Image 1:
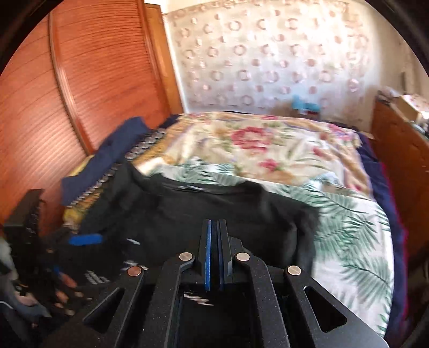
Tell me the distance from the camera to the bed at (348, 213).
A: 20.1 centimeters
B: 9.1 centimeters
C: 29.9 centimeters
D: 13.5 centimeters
A: 20.1 centimeters
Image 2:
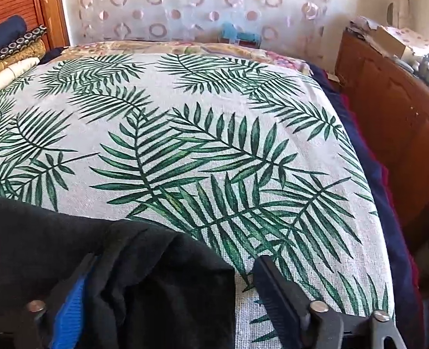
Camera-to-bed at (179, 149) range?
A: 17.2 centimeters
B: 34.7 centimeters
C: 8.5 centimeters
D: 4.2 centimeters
A: 17.2 centimeters
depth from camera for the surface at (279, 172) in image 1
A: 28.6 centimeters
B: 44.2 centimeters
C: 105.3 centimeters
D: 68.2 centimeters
D: 68.2 centimeters
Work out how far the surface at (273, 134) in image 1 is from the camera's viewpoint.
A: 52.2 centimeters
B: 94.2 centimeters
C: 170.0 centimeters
B: 94.2 centimeters
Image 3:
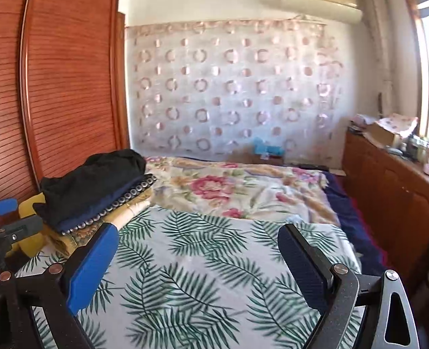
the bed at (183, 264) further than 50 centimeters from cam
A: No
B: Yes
A: No
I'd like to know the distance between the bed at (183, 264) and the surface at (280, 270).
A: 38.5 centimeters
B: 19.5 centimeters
B: 19.5 centimeters
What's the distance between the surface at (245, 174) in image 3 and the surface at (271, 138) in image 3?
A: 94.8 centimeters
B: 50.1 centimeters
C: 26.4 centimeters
A: 94.8 centimeters
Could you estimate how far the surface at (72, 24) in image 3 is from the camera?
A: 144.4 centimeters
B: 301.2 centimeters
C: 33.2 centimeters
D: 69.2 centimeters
D: 69.2 centimeters
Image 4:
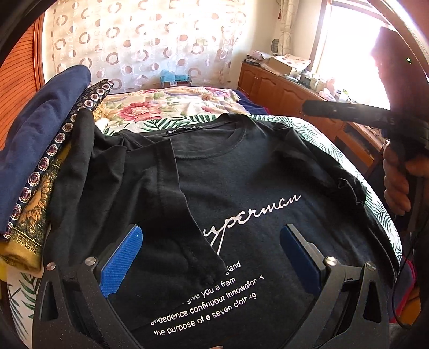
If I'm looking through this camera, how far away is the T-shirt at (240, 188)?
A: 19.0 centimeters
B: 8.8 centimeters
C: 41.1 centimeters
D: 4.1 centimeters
A: 19.0 centimeters
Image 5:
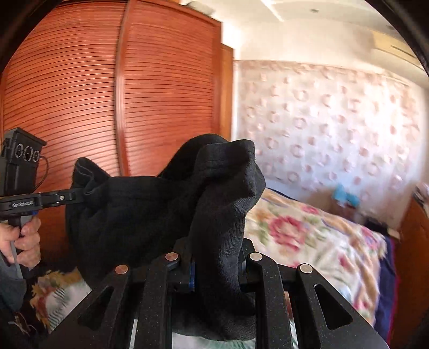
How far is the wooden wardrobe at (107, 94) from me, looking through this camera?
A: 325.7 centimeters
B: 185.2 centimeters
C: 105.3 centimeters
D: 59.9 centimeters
D: 59.9 centimeters
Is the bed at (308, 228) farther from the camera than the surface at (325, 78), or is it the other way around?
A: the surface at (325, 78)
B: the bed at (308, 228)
A: the surface at (325, 78)
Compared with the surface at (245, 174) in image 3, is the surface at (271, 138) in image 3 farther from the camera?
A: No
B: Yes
B: Yes
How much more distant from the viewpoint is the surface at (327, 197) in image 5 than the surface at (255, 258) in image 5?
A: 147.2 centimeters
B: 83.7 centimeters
A: 147.2 centimeters
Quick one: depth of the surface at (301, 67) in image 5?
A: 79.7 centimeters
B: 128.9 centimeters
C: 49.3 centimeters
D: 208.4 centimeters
B: 128.9 centimeters
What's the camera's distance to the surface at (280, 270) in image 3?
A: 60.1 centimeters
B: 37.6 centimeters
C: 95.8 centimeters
B: 37.6 centimeters
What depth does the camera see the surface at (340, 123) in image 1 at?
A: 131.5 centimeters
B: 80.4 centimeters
A: 131.5 centimeters
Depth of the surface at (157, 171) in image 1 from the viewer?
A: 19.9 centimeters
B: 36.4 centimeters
B: 36.4 centimeters
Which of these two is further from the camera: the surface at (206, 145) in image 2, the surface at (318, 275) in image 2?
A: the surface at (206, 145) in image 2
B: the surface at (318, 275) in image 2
A: the surface at (206, 145) in image 2
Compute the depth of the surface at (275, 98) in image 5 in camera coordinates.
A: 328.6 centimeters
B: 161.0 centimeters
B: 161.0 centimeters
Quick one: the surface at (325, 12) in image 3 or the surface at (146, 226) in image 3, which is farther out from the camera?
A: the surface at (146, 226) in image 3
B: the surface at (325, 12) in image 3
B: the surface at (325, 12) in image 3
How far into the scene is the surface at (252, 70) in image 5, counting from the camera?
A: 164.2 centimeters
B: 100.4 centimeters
A: 164.2 centimeters
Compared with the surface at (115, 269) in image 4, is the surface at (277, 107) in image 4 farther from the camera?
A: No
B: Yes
B: Yes
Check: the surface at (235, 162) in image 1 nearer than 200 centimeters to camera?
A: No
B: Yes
B: Yes
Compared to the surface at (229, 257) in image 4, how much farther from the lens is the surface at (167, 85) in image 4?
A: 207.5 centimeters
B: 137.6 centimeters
B: 137.6 centimeters
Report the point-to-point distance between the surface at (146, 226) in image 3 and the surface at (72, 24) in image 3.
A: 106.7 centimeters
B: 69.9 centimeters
A: 106.7 centimeters
